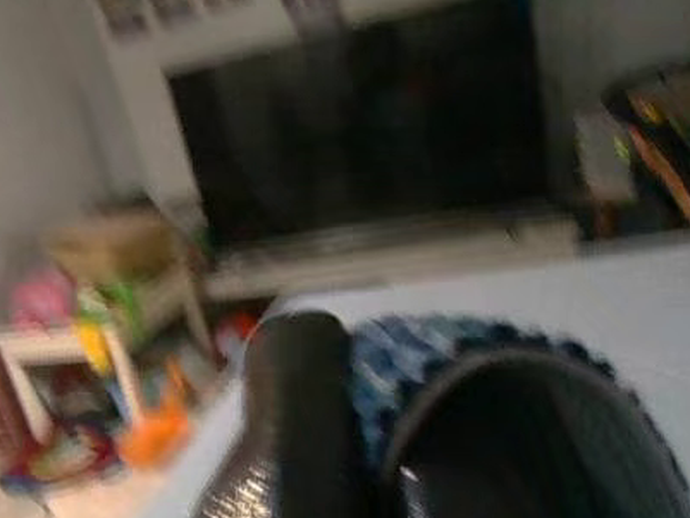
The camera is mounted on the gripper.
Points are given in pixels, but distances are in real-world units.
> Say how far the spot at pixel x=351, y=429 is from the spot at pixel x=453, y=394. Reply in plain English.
The spot at pixel x=351, y=429 and the spot at pixel x=453, y=394 sit about 1.1 centimeters from each other.
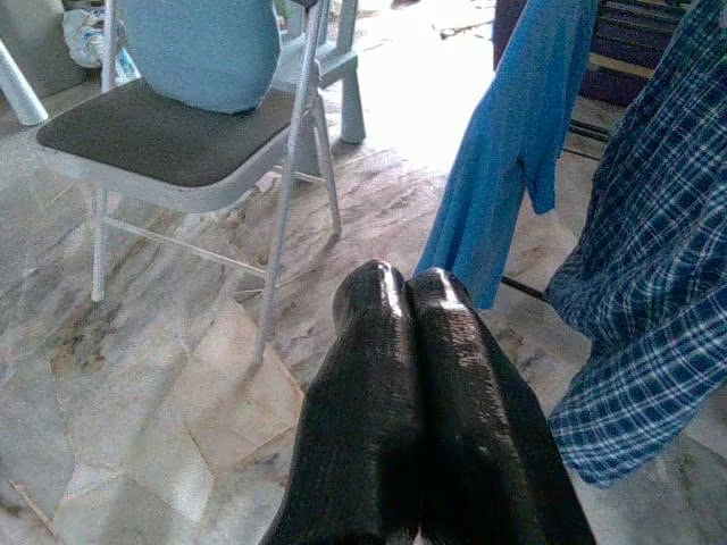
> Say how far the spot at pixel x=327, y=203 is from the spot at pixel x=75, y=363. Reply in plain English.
The spot at pixel x=327, y=203 and the spot at pixel x=75, y=363 sit about 68.8 centimeters from each other.
